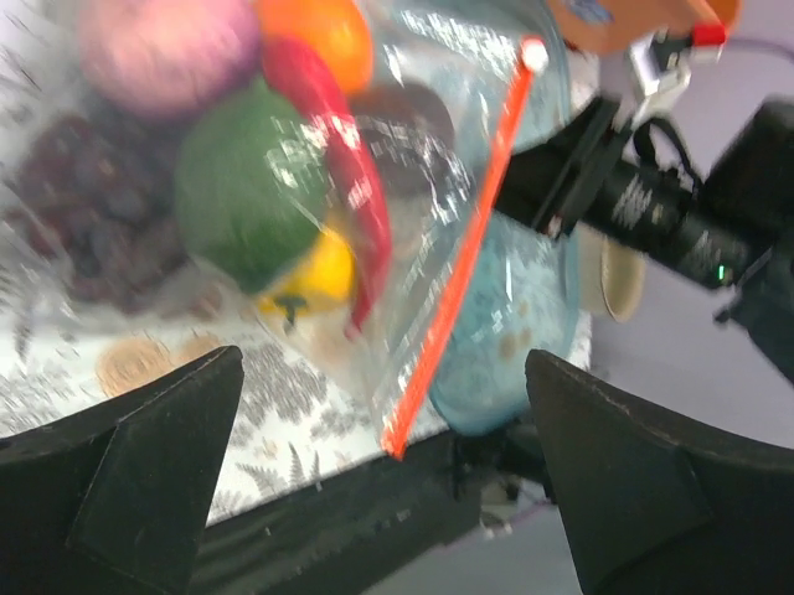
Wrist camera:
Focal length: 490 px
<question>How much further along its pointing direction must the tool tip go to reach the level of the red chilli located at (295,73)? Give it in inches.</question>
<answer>It's 5.3 in.</answer>
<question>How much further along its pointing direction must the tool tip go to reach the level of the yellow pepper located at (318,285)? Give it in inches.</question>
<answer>It's 3.5 in.</answer>
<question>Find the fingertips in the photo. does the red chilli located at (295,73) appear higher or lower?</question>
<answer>In the photo, the red chilli located at (295,73) appears higher than the fingertips.</answer>
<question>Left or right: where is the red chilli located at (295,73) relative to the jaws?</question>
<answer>Hmm, left.</answer>
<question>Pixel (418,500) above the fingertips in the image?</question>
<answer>No.</answer>
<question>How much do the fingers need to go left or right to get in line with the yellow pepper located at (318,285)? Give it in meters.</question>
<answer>Something like 0.036 m to the left.</answer>
